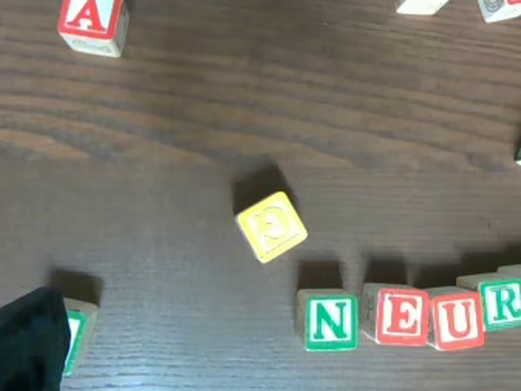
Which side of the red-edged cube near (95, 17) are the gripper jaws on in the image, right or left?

right

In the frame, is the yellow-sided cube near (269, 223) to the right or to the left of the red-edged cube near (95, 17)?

right

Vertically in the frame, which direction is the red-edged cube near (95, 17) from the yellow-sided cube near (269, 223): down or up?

up

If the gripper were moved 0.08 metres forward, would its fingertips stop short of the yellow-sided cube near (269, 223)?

yes

